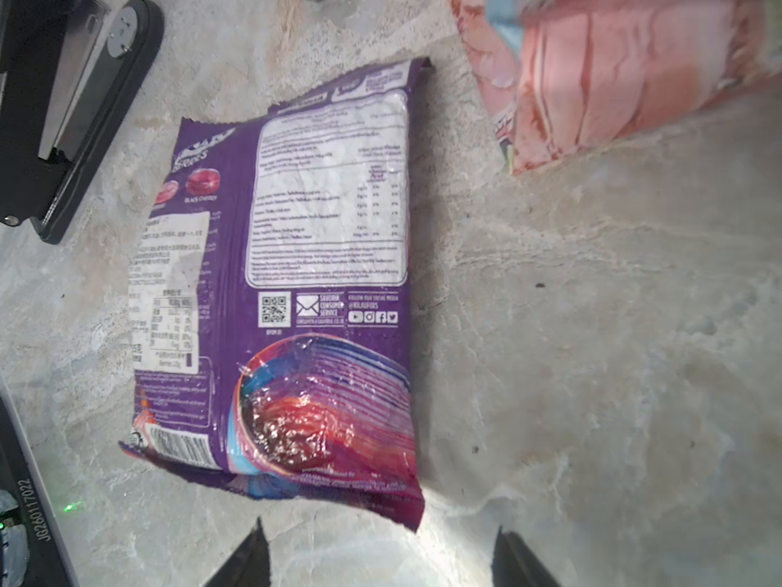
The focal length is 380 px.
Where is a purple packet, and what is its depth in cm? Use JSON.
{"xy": [270, 294], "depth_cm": 13.4}
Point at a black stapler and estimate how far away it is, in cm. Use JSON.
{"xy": [71, 62], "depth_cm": 21.5}
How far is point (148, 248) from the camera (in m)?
0.154
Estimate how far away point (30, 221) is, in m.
0.257
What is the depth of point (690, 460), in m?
0.107
